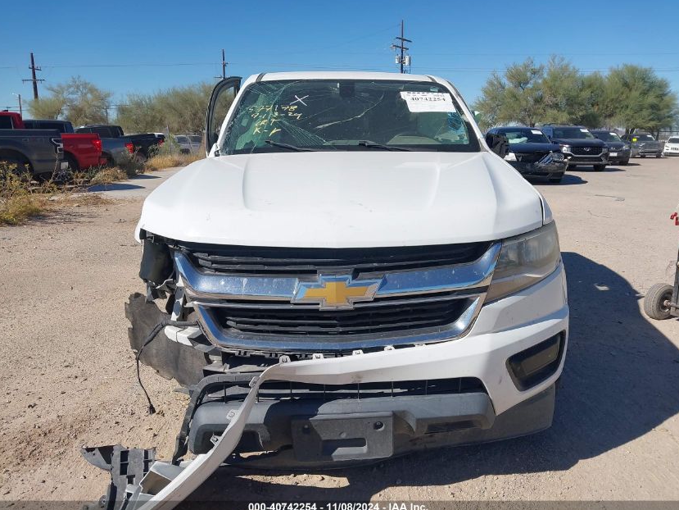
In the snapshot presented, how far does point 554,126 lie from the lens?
69.5ft

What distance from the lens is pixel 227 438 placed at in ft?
6.53

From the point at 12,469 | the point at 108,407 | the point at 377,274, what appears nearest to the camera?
the point at 377,274

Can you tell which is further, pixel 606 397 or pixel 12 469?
pixel 606 397

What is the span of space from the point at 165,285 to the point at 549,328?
1.64 meters

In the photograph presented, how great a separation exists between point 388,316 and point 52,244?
21.4 ft

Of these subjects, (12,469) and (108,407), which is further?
(108,407)

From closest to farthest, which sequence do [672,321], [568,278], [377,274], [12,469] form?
[377,274]
[12,469]
[672,321]
[568,278]

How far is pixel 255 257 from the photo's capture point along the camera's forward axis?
2156mm

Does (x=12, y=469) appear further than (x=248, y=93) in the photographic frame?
No

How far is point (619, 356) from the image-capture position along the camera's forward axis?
387cm

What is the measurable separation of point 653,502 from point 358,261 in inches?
66.0

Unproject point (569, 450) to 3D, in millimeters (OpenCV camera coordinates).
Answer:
(1142, 969, 2770)

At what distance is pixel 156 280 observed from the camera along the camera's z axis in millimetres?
2455

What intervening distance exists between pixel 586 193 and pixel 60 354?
12.5 m

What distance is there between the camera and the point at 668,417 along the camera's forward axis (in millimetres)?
3093

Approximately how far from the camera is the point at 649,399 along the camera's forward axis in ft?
10.8

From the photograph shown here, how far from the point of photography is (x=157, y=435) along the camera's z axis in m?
2.89

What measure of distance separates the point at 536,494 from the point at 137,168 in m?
18.7

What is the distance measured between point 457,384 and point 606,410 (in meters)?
1.47

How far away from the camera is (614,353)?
12.8 feet

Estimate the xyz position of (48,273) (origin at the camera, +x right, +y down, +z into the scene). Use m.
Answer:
(-3.07, 0.19, 5.92)

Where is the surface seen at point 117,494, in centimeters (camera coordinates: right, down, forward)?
(-83, 89, 209)
